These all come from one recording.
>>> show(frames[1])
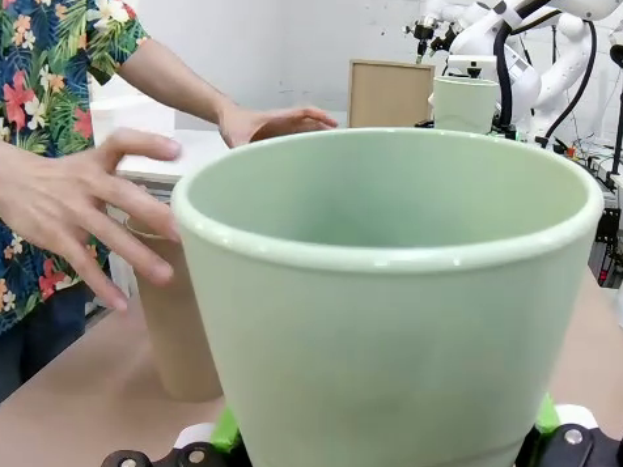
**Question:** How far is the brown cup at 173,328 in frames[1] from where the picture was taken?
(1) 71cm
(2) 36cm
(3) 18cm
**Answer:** (2)

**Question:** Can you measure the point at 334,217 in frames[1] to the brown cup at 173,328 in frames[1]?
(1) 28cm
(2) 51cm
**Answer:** (1)

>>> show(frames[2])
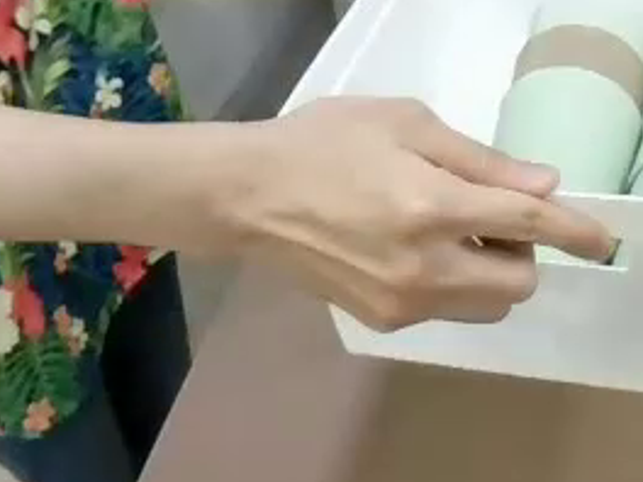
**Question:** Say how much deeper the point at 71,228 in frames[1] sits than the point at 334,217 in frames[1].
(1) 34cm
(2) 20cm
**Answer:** (2)

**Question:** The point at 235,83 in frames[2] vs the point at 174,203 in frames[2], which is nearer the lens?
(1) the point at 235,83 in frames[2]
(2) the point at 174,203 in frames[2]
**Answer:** (2)

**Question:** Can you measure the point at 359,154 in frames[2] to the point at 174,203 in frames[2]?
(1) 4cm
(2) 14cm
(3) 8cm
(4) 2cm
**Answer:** (3)

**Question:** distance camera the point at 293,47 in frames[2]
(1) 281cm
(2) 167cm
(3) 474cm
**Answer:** (1)

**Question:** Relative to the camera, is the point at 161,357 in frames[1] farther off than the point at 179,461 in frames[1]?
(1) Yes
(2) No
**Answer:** (1)

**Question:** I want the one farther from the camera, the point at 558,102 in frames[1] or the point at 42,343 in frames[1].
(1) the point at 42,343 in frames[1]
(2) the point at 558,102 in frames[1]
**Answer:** (2)

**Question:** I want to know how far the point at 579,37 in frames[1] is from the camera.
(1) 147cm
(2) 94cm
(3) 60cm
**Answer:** (1)

